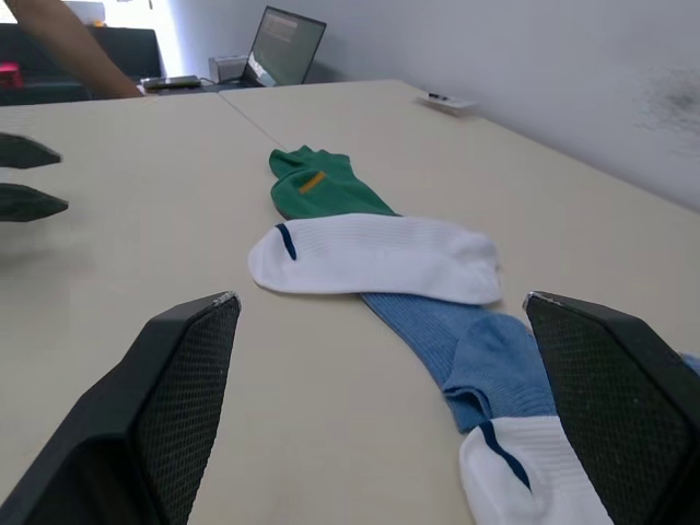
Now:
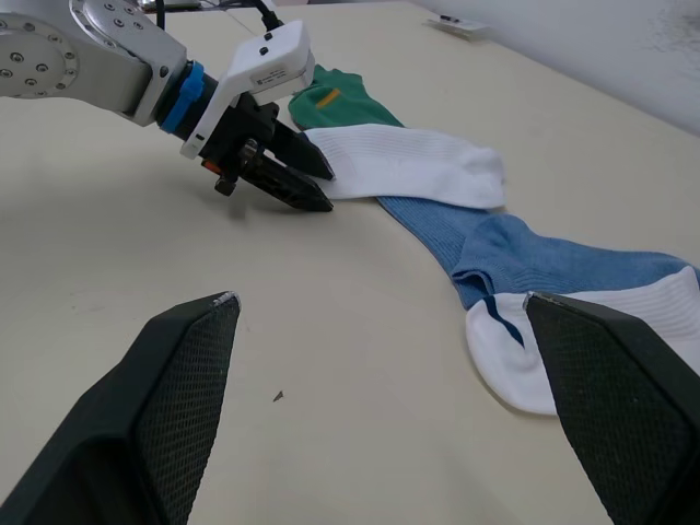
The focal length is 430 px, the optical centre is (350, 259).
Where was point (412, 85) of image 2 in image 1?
[401, 165]
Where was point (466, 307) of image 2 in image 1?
[461, 431]
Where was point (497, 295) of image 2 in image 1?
[495, 421]
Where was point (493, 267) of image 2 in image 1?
[490, 382]
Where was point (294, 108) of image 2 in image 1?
[277, 194]
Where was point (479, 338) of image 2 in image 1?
[476, 478]
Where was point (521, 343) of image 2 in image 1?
[527, 485]
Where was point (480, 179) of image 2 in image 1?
[473, 269]
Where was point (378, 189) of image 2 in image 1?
[362, 285]
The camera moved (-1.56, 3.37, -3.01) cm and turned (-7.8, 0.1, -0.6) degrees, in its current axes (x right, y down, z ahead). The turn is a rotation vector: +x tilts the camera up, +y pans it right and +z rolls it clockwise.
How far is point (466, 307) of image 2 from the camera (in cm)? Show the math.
Same point in image 1: (461, 431)
Lens distortion: small
Corrected for the turn = (461, 431) rotated by (7.8, -0.1, 0.6) degrees = (454, 367)
Parallax in y = 367 - 307 = 60 px
Pixels from centre = 367 - 259 = 108 px
Depth = (focal length × move down - pixels from centre × move ahead) / parallax = (430 × 3.37 - 108 × (-3.01)) / 60 = (1449.1 - (-325.08)) / 60 = 1774.18 / 60 = 29.6 cm
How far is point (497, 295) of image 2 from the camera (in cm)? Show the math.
Same point in image 1: (495, 421)
Lens distortion: small
Corrected for the turn = (495, 421) rotated by (7.8, -0.1, 0.6) degrees = (487, 358)
Parallax in y = 358 - 295 = 63 px
Pixels from centre = 358 - 259 = 99 px
Depth = (focal length × move down - pixels from centre × move ahead) / parallax = (430 × 3.37 - 99 × (-3.01)) / 63 = (1449.1 - (-297.99)) / 63 = 1747.09 / 63 = 27.7 cm
